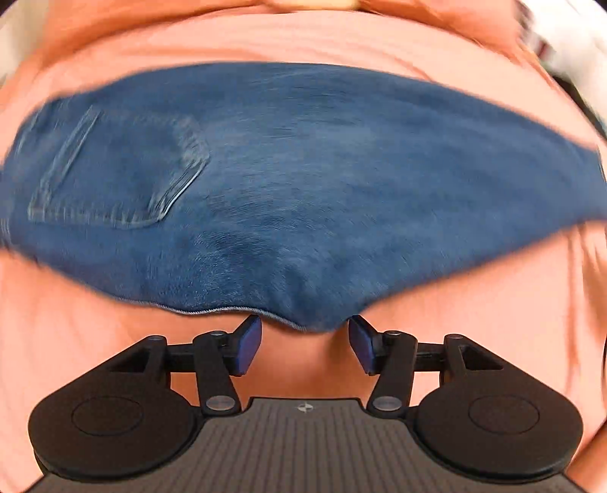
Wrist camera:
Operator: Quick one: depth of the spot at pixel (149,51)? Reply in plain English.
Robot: 348 mm from the camera.
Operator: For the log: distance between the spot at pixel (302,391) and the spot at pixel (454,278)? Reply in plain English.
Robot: ~128 mm
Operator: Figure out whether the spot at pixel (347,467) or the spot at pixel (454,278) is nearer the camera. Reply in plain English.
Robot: The spot at pixel (347,467) is closer to the camera.
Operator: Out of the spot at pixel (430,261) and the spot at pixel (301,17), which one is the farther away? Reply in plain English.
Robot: My answer is the spot at pixel (301,17).
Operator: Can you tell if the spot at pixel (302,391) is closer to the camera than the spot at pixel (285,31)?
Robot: Yes
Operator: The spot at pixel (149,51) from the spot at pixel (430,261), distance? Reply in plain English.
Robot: Around 555 mm.
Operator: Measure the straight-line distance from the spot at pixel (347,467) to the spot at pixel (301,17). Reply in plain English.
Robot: I get 672 mm.
